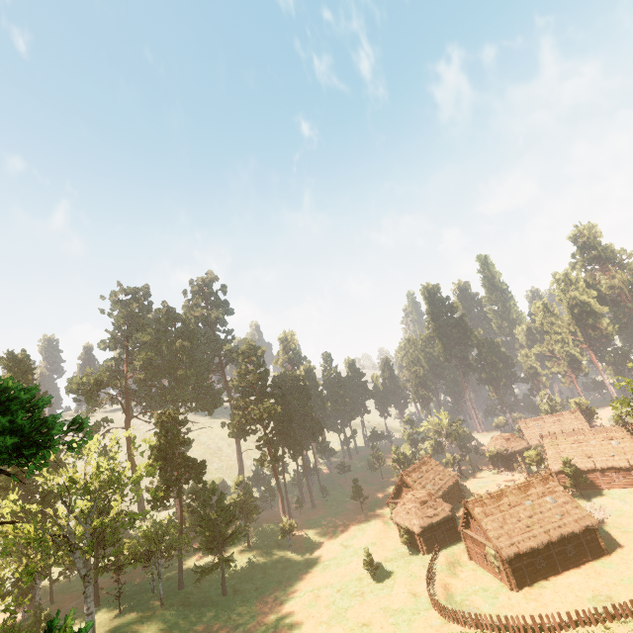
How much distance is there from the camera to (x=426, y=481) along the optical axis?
56.0 metres

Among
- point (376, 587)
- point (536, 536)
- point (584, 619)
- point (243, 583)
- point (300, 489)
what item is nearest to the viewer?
point (584, 619)

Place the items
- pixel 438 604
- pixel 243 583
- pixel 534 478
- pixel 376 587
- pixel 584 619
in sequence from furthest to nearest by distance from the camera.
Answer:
pixel 243 583 → pixel 534 478 → pixel 376 587 → pixel 438 604 → pixel 584 619

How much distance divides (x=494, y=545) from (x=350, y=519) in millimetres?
31161

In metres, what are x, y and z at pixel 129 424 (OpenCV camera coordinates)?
(-36.20, 20.92, 61.12)

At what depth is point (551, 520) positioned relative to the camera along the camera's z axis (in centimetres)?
3641

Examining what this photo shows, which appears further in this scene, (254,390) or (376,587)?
(254,390)

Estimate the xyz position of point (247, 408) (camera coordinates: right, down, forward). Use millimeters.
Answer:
(-13561, 18243, 62438)

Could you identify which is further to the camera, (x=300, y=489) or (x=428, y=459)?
(x=300, y=489)

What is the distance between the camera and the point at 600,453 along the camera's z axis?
162 feet

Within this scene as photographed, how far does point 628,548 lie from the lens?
1375 inches

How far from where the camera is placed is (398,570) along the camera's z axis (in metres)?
40.2

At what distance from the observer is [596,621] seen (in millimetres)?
23578

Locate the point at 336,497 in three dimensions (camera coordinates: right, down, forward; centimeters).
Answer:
(471, 4218, 7356)

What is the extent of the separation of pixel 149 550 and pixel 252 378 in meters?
30.7

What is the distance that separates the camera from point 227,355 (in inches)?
3007

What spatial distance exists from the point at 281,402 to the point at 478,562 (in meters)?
40.3

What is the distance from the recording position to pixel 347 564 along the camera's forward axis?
4466 cm

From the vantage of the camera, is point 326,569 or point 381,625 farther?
point 326,569

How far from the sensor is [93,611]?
32719mm

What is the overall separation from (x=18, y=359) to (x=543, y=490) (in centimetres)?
8514

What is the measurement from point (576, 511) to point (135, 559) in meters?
53.6

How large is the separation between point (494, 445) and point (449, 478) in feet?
66.0
